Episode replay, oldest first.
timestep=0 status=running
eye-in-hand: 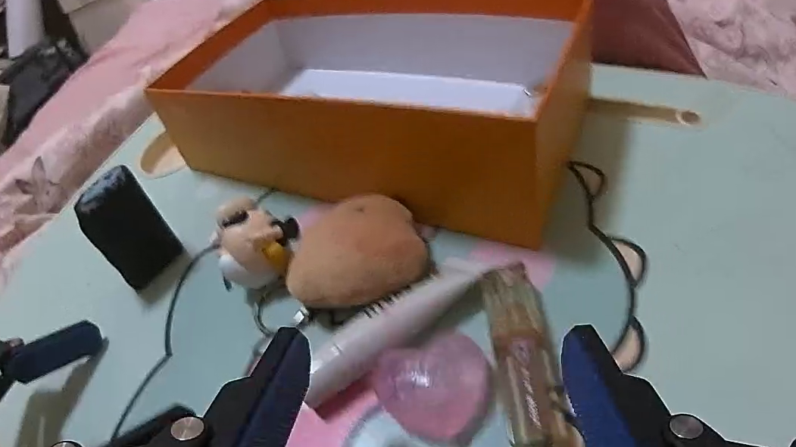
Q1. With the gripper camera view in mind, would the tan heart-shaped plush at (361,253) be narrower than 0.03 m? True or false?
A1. False.

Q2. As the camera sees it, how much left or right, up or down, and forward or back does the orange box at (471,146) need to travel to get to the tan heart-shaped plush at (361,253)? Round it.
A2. Left: 0.04 m, down: 0.04 m and forward: 0.00 m.

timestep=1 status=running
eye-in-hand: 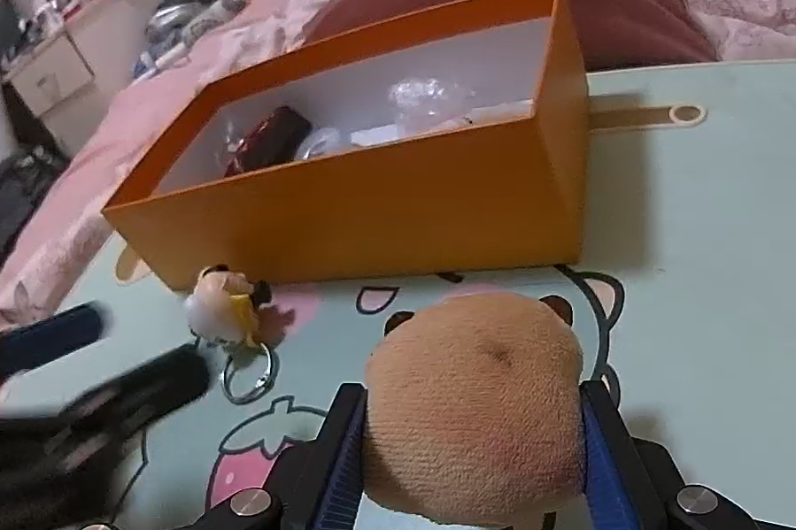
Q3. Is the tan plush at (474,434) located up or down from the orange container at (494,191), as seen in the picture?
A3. Down.

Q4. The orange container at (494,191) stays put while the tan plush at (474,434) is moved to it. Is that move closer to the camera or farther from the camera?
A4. Farther.

